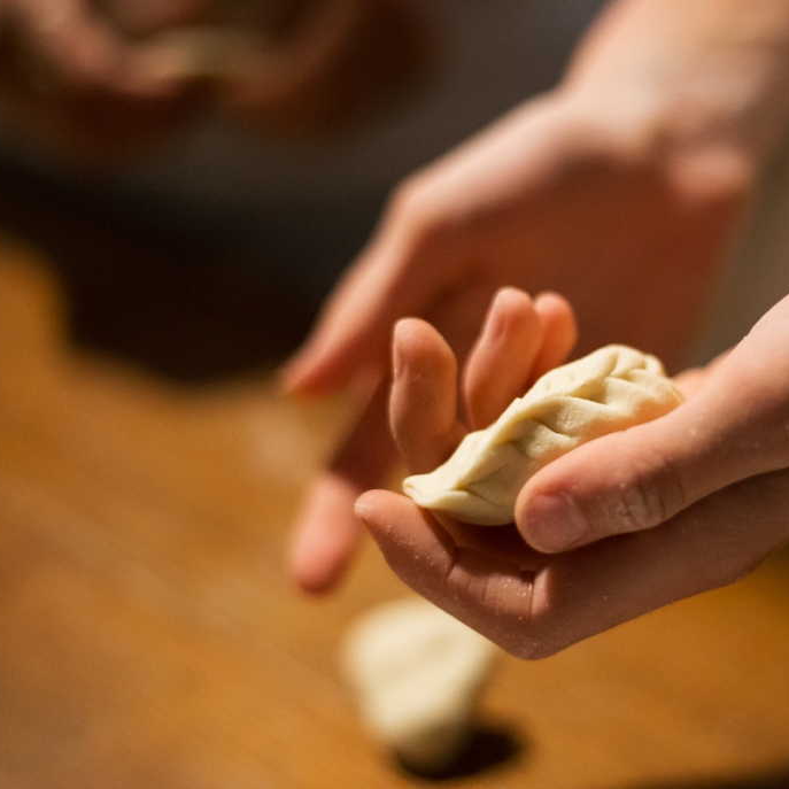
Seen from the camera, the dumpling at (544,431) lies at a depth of 11.9 in.
